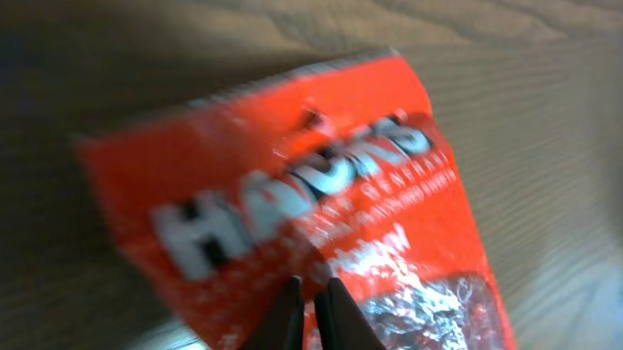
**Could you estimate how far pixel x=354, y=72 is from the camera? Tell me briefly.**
I'd say 110mm.

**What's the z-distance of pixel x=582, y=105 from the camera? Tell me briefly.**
Pixel x=582, y=105 sits about 231mm away.

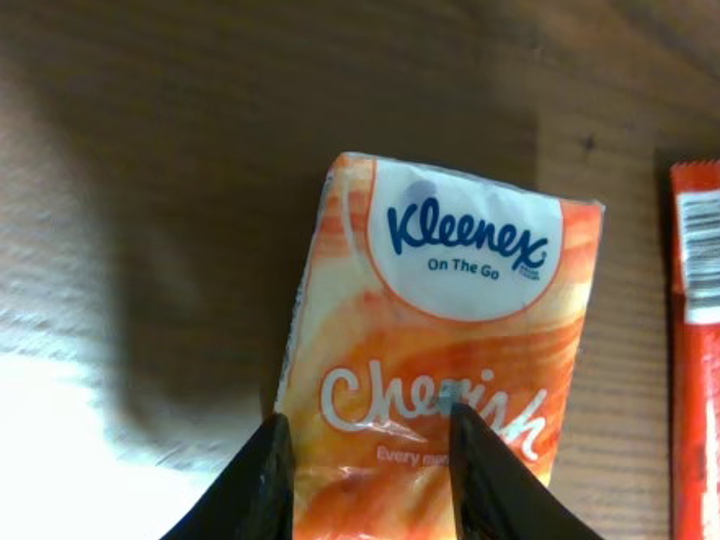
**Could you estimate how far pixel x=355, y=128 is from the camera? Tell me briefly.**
I'd say 113mm.

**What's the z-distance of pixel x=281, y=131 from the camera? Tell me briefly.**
Pixel x=281, y=131 sits about 109mm away.

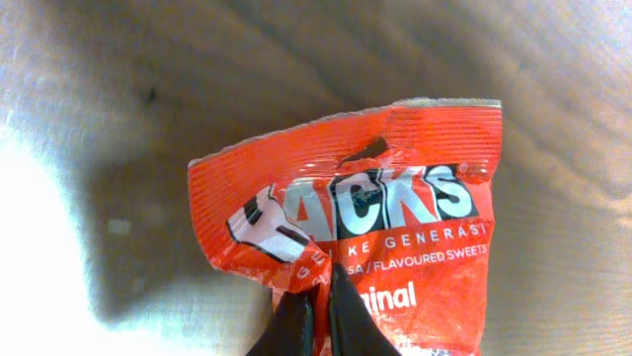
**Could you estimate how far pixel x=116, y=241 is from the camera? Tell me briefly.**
I'd say 84mm.

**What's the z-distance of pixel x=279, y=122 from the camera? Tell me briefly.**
Pixel x=279, y=122 sits about 99mm away.

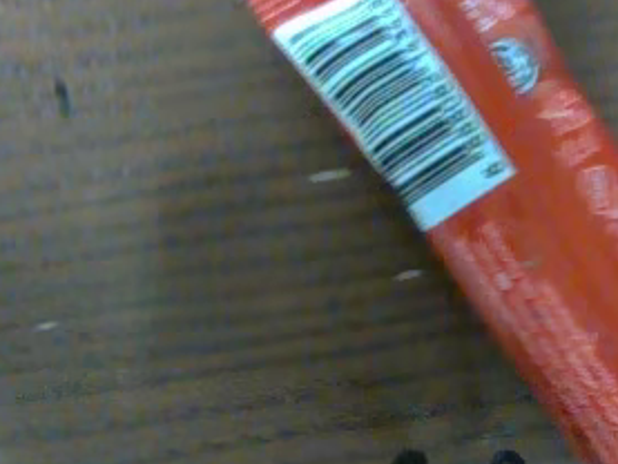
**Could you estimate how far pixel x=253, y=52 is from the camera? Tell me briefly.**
I'd say 105mm.

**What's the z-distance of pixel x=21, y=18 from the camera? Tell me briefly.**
Pixel x=21, y=18 sits about 109mm away.

